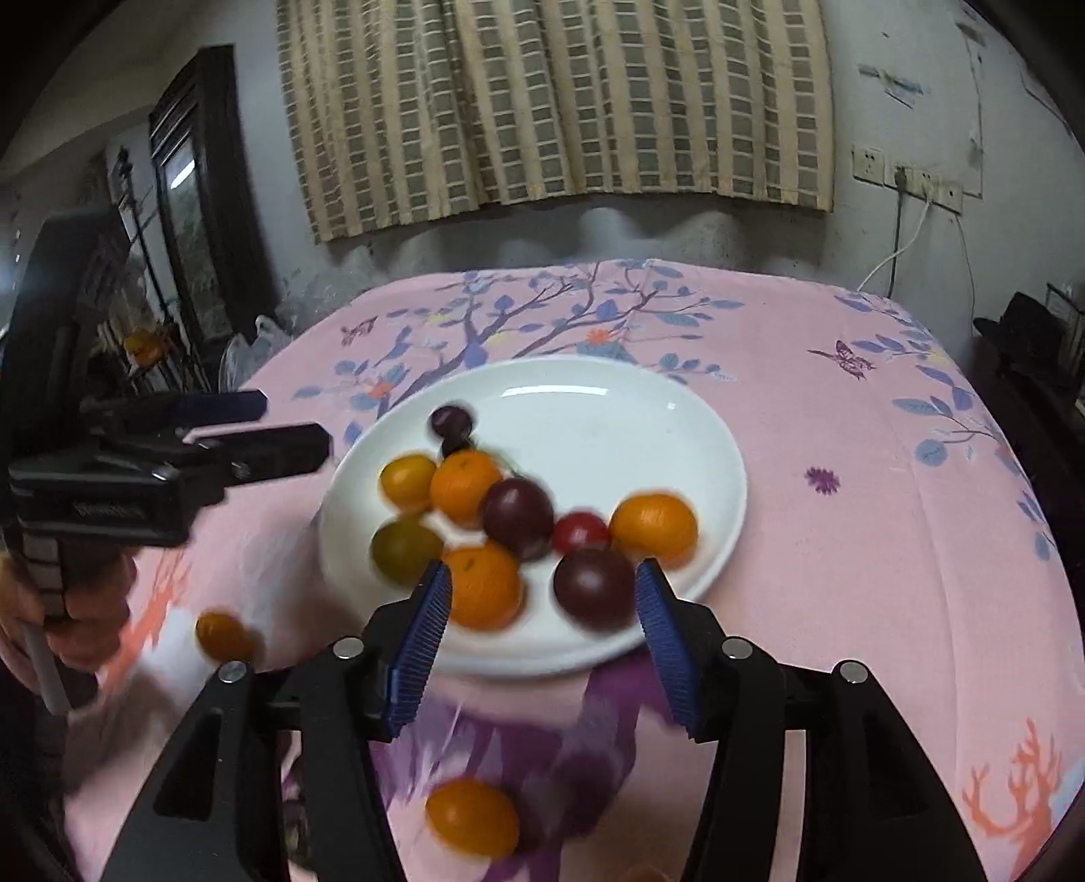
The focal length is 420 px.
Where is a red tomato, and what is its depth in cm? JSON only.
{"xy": [578, 532], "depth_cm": 19.9}
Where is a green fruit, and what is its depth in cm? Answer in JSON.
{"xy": [405, 548], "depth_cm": 19.8}
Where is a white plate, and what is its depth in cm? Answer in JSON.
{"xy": [611, 421], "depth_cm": 29.8}
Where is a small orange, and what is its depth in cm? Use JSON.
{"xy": [223, 636], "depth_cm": 17.5}
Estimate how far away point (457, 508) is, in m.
0.227
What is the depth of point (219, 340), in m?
1.286
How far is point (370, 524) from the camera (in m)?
0.249
